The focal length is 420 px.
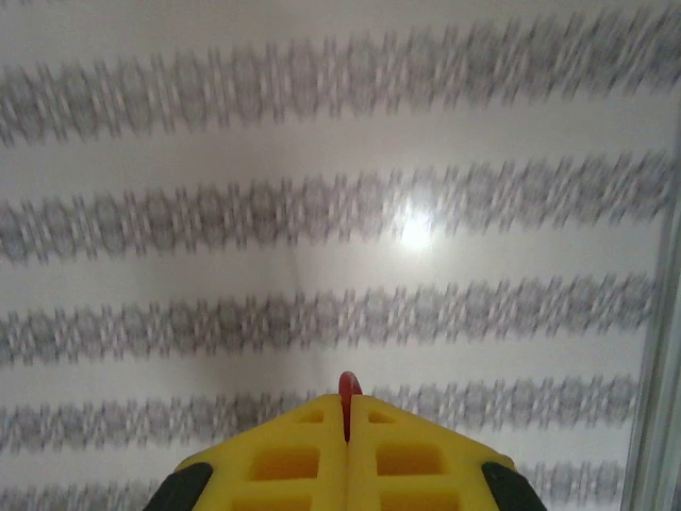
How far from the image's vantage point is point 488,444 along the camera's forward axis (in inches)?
21.70

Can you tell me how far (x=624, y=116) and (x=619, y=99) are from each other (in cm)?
1.8

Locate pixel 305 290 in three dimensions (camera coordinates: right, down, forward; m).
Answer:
(-0.041, 0.035, 0.494)

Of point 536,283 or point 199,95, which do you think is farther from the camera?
point 536,283

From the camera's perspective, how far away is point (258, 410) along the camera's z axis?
546mm

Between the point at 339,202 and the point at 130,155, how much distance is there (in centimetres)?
23.3

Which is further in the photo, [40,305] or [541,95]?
[40,305]

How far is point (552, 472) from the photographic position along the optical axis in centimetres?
56.1

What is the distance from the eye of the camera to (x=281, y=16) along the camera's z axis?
0.408 m

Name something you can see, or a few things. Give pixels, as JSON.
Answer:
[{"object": "red cable", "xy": [347, 383]}]

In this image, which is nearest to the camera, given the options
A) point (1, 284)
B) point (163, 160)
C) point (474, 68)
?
point (474, 68)

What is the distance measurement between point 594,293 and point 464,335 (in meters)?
0.156

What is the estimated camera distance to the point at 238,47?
41.7 centimetres

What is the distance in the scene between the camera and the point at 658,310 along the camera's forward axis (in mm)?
474

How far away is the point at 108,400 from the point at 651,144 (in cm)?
70.8

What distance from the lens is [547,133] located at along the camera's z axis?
1.412 ft

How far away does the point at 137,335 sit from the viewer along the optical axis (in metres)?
0.517

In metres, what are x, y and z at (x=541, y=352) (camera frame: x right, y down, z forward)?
(0.244, 0.113, 0.507)
